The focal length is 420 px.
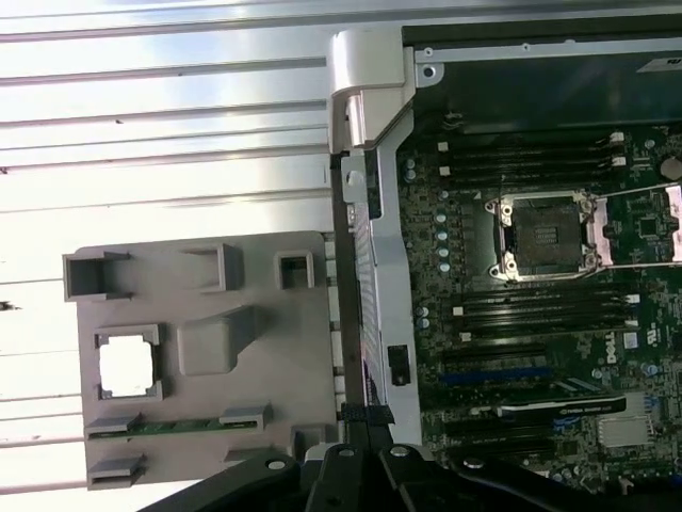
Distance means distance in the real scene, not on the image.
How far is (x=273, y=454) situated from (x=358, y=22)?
38.0cm

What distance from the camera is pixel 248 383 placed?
365mm

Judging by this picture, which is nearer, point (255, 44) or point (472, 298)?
point (472, 298)

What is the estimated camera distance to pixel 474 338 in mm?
355

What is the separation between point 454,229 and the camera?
359 mm

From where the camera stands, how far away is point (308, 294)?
1.209 feet

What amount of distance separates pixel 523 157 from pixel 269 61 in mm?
241

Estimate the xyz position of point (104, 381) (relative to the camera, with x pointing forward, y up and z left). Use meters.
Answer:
(0.346, -0.100, 0.196)

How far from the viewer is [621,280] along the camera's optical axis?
0.361 m

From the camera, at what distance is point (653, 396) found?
35.9cm

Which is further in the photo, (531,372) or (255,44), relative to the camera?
(255,44)

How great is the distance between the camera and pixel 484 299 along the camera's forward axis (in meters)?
0.357

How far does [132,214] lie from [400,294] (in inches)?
10.89

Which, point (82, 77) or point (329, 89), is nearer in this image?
point (329, 89)

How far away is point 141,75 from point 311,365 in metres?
0.301

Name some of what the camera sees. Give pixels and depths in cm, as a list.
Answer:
- green memory stick [176,426]: 35.4 cm
- case wall [368,213]: 22.3 cm
- cpu [129,366]: 34.7 cm
- dark metal-framed socket [544,238]: 35.9 cm

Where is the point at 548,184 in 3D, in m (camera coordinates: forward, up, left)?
(0.360, 0.066, -0.178)

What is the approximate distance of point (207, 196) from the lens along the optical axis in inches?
14.72
